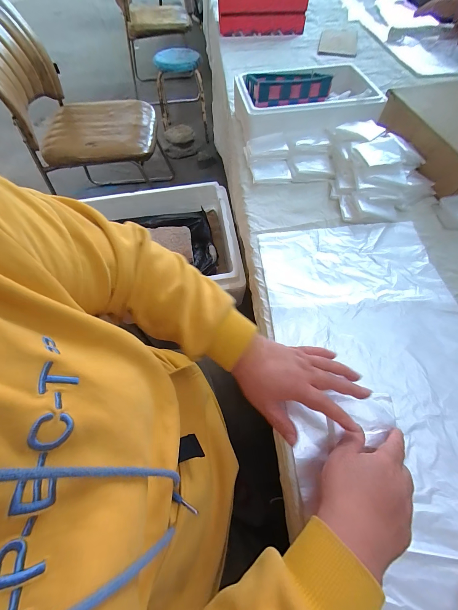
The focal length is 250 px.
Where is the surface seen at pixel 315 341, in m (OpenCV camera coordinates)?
(0.134, 0.057, 0.386)

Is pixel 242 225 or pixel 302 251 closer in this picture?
pixel 302 251

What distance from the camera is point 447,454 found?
31.7 cm

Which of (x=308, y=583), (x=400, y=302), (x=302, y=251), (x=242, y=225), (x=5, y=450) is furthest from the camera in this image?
(x=242, y=225)

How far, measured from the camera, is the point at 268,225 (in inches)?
19.60

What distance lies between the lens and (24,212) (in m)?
0.19

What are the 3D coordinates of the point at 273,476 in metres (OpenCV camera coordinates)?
(0.098, 0.383, 0.559)

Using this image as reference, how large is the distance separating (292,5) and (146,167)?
0.91 m

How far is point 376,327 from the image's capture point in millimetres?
389

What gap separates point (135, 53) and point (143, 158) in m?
1.39

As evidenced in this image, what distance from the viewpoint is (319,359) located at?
33.8 cm

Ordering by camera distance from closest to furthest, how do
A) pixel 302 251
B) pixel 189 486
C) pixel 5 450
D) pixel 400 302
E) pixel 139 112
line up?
pixel 5 450 → pixel 189 486 → pixel 400 302 → pixel 302 251 → pixel 139 112

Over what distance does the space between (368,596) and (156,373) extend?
249 mm

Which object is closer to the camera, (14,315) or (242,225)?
(14,315)

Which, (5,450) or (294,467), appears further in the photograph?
(294,467)

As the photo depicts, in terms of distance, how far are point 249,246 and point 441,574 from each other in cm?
49.4

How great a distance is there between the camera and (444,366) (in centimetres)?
36.4

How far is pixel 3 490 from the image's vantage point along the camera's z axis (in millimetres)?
130

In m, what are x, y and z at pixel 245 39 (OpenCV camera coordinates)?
(0.060, -0.977, 0.921)

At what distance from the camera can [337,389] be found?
1.049ft

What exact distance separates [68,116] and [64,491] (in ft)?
4.59

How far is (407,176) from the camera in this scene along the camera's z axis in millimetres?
502

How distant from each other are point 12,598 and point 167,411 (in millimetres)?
156
